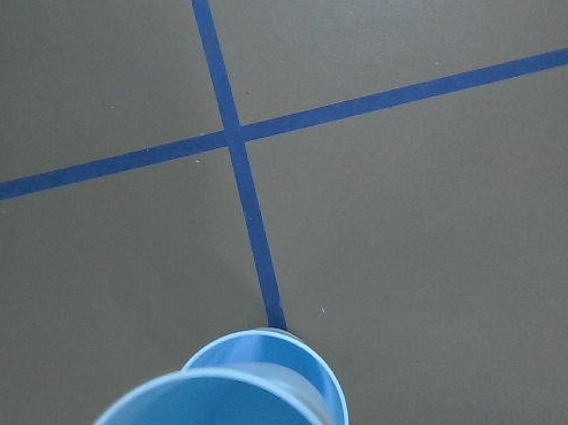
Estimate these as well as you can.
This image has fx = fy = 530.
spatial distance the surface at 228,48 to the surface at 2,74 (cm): 13.7
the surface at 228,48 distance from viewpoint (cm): 32.1
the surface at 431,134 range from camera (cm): 31.3
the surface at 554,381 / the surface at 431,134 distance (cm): 15.9
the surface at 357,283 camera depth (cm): 30.9
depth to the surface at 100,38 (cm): 32.3
